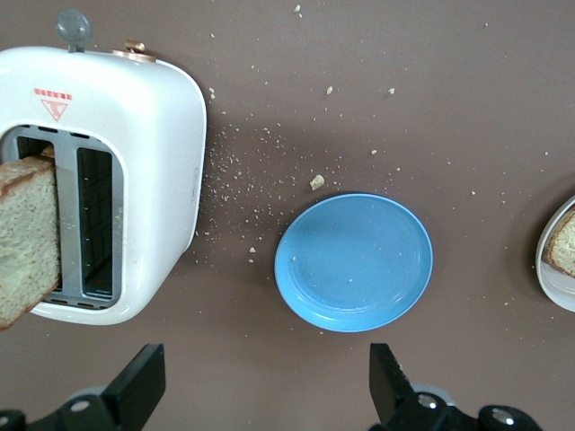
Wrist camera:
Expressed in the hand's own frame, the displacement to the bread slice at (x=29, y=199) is 169 mm to the left, 69 mm up and 79 mm forward.
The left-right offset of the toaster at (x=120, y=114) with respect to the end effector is 105 mm to the left.
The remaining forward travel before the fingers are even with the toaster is 83 mm.
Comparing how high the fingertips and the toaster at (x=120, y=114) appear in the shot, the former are lower.
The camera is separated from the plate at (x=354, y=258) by 451 mm.
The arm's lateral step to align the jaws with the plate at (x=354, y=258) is 93 mm to the right.
